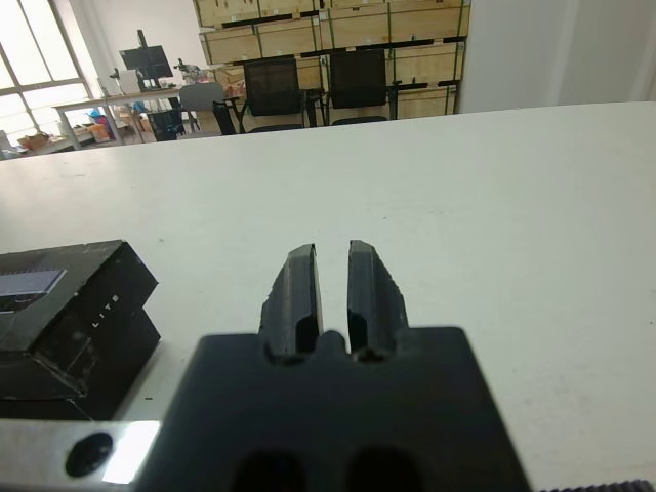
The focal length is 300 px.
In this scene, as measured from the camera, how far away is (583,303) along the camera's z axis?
14.4 centimetres

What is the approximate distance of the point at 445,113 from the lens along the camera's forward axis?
2.379 metres

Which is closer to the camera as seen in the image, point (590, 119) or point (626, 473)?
point (626, 473)

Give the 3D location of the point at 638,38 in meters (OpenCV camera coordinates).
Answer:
(1.940, -1.459, 1.844)

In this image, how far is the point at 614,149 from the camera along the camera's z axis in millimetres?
336

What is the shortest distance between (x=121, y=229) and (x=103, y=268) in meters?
0.191

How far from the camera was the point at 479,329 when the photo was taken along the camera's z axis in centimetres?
13.6

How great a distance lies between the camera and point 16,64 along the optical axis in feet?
9.738

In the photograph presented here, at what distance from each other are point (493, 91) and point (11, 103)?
15.025 ft

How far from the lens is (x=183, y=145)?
0.559 meters

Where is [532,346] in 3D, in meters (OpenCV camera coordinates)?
(0.080, 0.035, 0.125)

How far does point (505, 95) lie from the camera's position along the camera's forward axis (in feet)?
7.276

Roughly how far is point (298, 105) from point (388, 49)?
2.511ft

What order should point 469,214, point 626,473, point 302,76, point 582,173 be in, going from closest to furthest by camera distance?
point 626,473, point 469,214, point 582,173, point 302,76

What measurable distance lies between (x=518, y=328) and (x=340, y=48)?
266.8 centimetres

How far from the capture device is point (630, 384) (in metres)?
0.107

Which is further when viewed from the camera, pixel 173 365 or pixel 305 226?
pixel 305 226

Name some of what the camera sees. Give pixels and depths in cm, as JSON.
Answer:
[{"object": "lid", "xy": [72, 292], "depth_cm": 10.3}, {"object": "black tray", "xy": [46, 384], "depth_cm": 9.5}]
